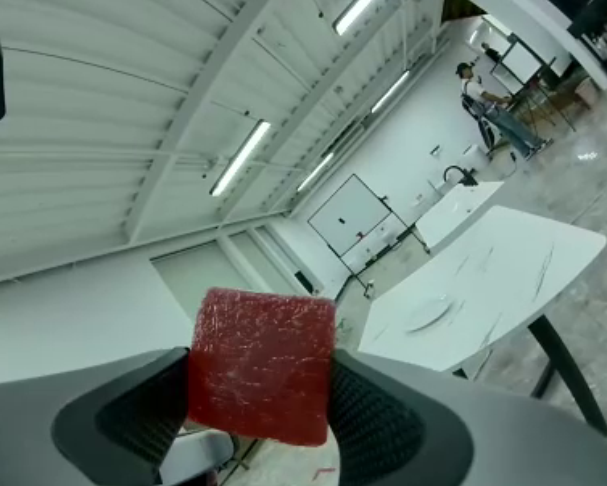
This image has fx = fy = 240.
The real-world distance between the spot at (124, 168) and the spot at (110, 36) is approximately 128 centimeters.
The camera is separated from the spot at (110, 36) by 94 centimeters.
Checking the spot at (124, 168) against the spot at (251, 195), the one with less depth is the spot at (124, 168).
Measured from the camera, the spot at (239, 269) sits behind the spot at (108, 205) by 224 centimeters.
